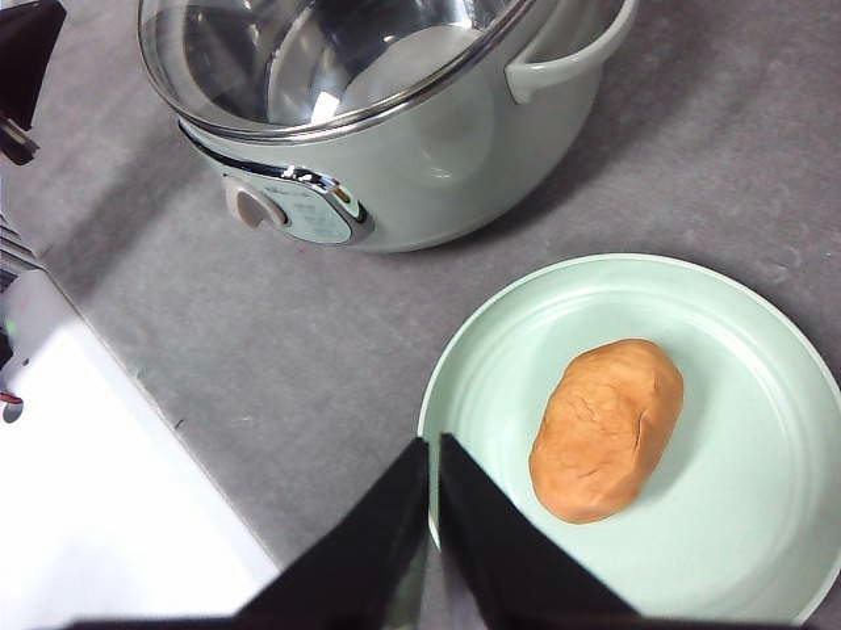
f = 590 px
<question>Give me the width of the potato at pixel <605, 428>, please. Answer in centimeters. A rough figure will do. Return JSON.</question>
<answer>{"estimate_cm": 6}</answer>
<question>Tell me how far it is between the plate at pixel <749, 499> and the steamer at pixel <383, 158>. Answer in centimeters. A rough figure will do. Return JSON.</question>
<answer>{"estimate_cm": 23}</answer>
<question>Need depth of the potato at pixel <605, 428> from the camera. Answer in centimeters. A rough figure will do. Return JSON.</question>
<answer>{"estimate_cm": 26}</answer>
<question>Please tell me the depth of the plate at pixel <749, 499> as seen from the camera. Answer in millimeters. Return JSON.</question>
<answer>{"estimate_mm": 278}</answer>
